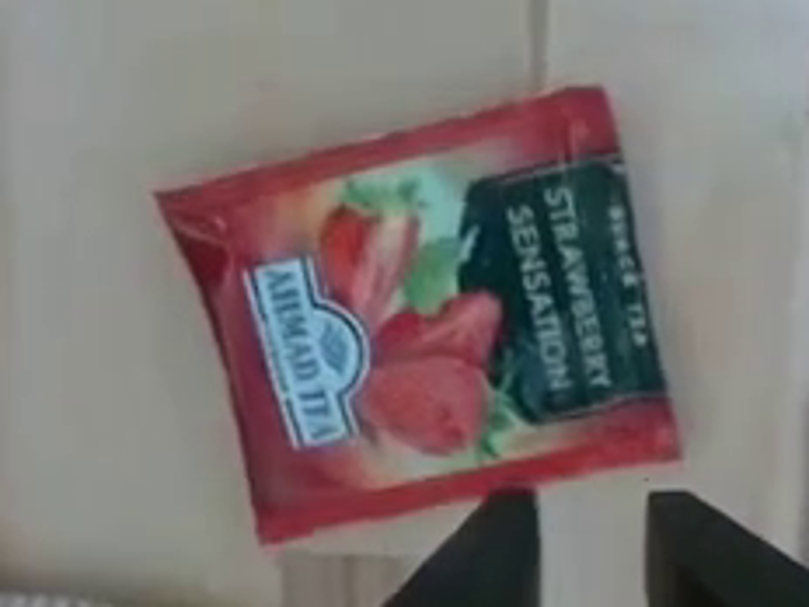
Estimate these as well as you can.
Operator: I'd like to know the width of the red strawberry sachet at (416, 263). Use a full sentence.
Robot: Edge to edge, the red strawberry sachet at (416, 263) spans 7.3 cm.
